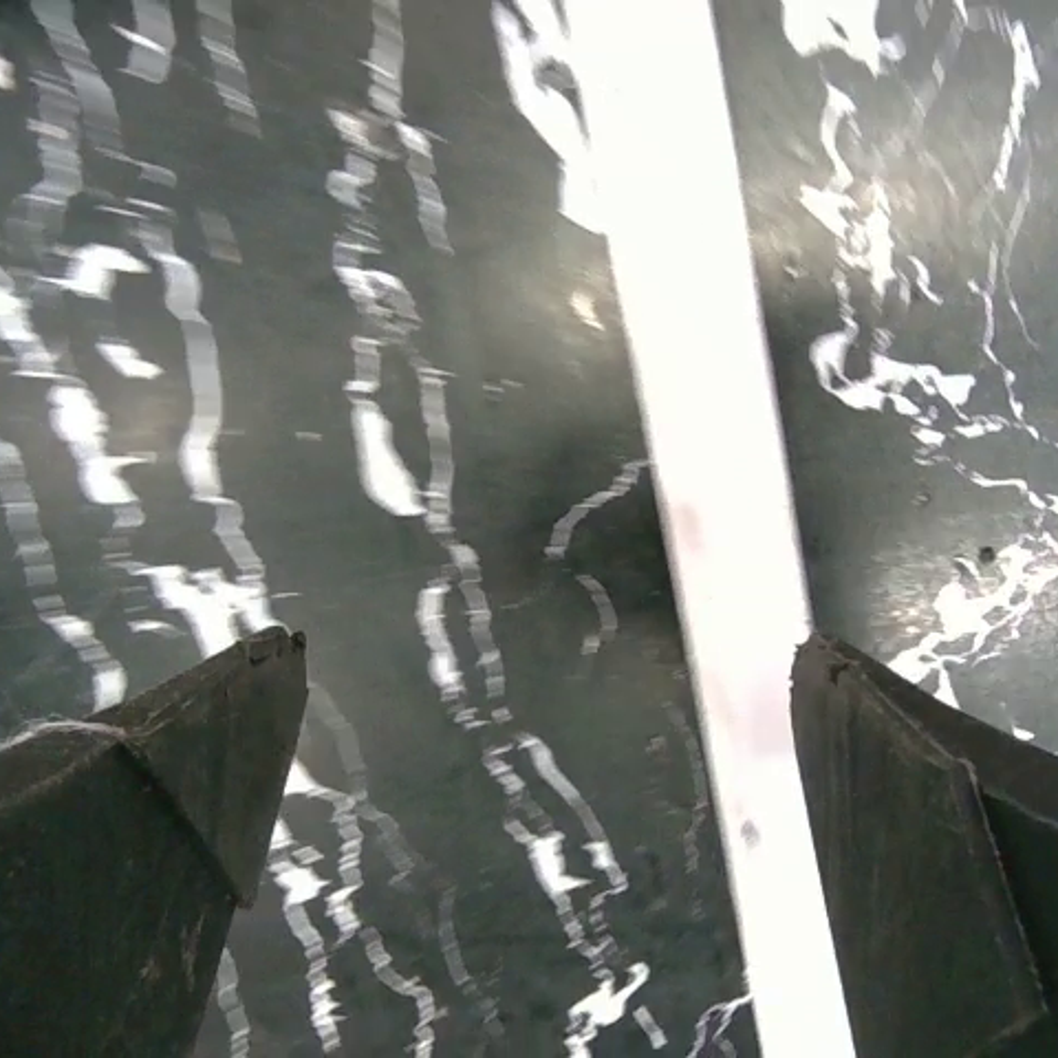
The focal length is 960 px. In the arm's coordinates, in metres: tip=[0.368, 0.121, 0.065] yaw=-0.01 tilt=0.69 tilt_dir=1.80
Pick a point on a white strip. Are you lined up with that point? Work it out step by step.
White strip: at (754, 629)
Spot straight below the gripper: (604, 562)
Gap right in the image ≈ 0.033 m
Gap up in the image ≈ -0.014 m
Image right, in the arm's axes = (cos(yaw), sin(yaw)) = (cos(-0.01), sin(-0.01)) = (1.000, -0.010)
Image up, in the arm's axes = (-sin(yaw), cos(yaw)) = (0.010, 1.000)
Move = gap right × image right + gap up × image up = 0.033 × (1.000, -0.010) + (-0.014) × (0.010, 1.000) = (0.033, -0.014) m
New position = tip + move = (0.368, 0.121) + (0.033, -0.014) = (0.401, 0.107) m
Length of the move = √(0.033² + (-0.014)²) = 0.036 m
Lined up (within 0.02 m)? 0.036 ≥ 0.02, so no
